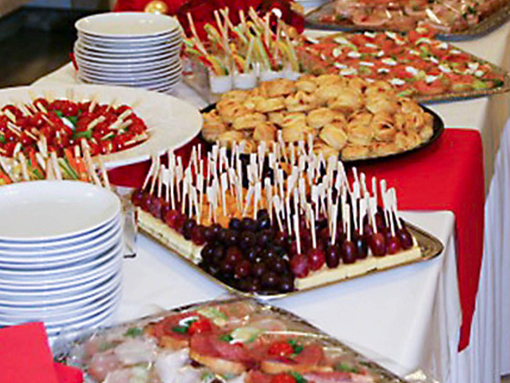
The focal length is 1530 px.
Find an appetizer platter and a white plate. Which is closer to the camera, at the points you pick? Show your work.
Appetizer platter: at (277, 219), depth ≈ 229.5 cm
White plate: at (126, 24), depth ≈ 310.6 cm
Compare the depths: 229.5 < 310.6
Closer to the camera: appetizer platter
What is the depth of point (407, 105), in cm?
283.3
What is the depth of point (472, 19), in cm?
368.0
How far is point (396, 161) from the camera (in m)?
2.71
